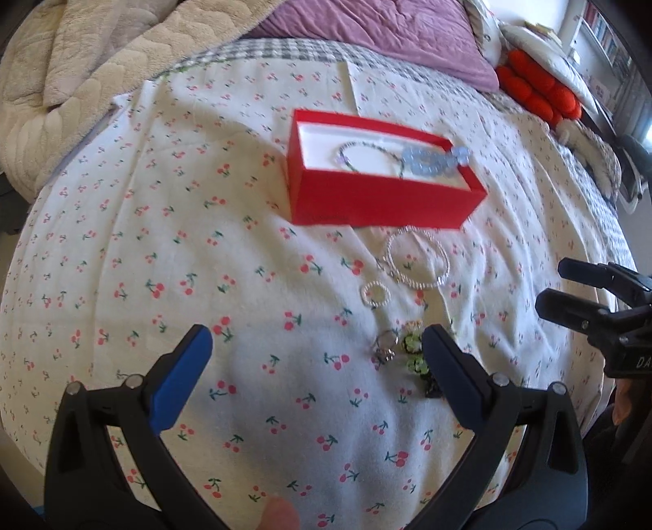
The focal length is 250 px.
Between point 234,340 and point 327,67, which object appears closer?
point 234,340

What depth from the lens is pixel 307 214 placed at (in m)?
0.192

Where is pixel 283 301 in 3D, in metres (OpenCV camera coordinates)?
(-0.022, 0.031, 0.170)

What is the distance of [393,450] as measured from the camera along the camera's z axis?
0.417ft

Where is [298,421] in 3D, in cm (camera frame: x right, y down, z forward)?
(-1.0, 10.3, 13.2)

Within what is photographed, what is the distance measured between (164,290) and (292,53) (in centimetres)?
41.4

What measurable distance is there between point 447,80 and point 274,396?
2.235ft

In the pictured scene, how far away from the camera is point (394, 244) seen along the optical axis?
0.211 m

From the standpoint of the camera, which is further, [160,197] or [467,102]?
[467,102]

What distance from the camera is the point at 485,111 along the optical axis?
0.383m

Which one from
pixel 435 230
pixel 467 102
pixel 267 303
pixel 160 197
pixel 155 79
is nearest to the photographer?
pixel 267 303

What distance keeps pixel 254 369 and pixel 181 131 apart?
27.8cm

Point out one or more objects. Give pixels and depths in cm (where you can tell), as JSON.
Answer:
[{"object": "red box", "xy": [378, 199], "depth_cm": 18.7}, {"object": "metal ring", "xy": [385, 346]}, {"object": "small bead ring", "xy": [375, 293]}, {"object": "clear bead bracelet", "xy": [417, 258]}]

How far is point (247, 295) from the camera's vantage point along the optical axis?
169 mm

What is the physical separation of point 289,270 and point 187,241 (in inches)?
3.43

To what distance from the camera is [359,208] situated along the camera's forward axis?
0.193 meters

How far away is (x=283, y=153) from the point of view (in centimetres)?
23.7

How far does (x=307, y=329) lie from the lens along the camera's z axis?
164 millimetres
